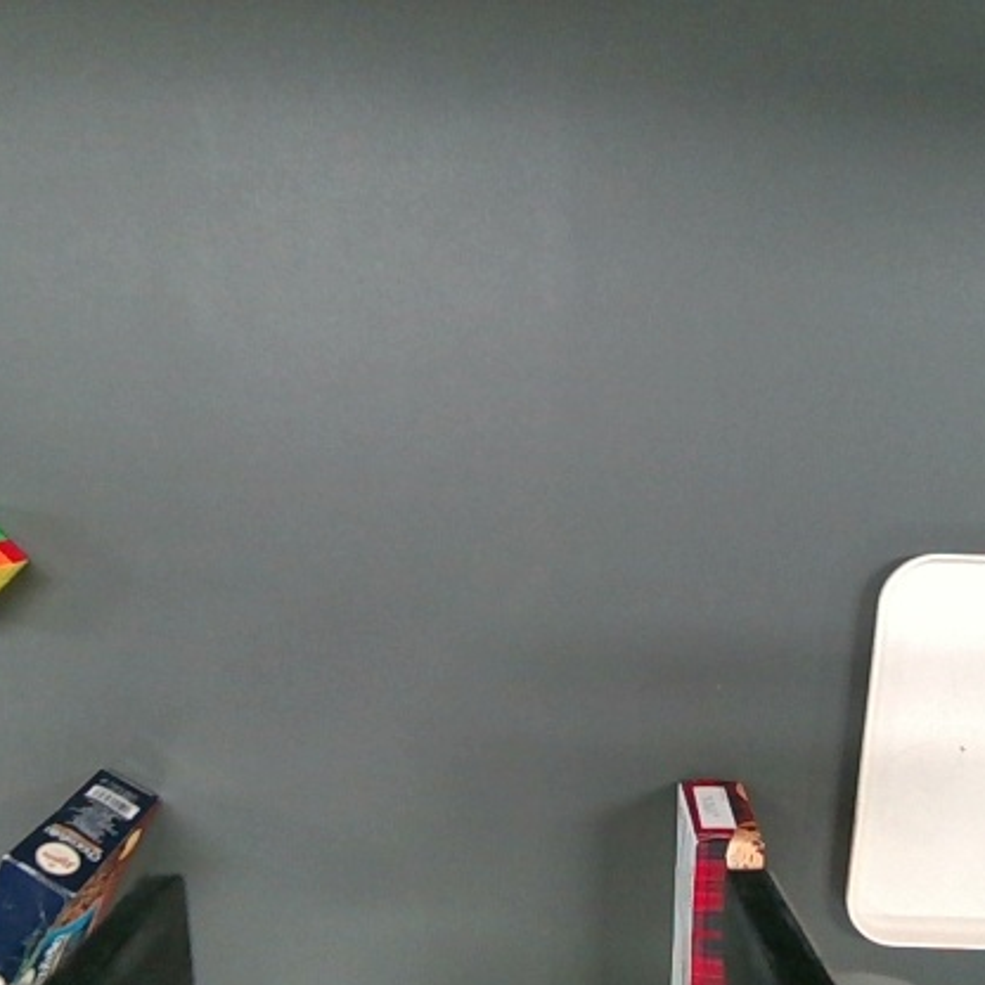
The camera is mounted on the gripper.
1. For this image, determine the depth of the dark blue box at pixel (x=50, y=889).
The camera is 19.7 inches from the dark blue box at pixel (x=50, y=889).
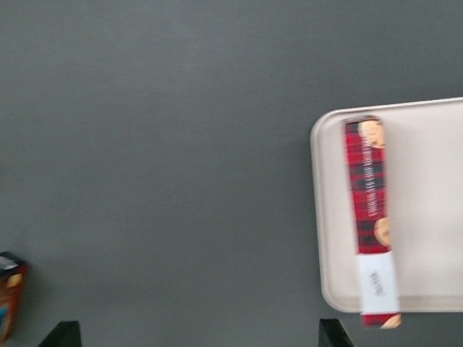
2. For this image, determine the depth of the box at pixel (x=370, y=220).
The camera is 17.1 inches from the box at pixel (x=370, y=220).
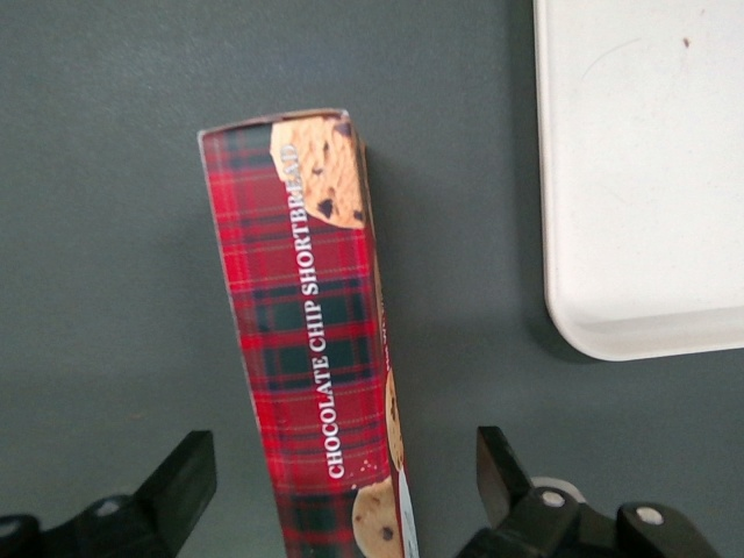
3. For this image, determine the depth of the tray at pixel (x=639, y=173).
The camera is 7.9 inches from the tray at pixel (x=639, y=173).
